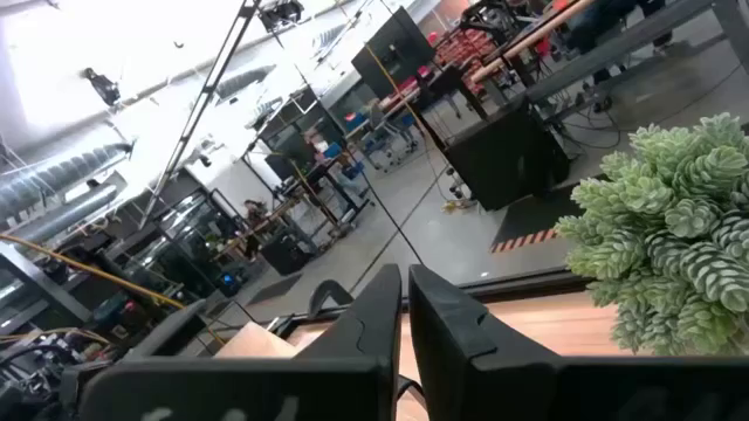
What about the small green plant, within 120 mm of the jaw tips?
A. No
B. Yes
A.

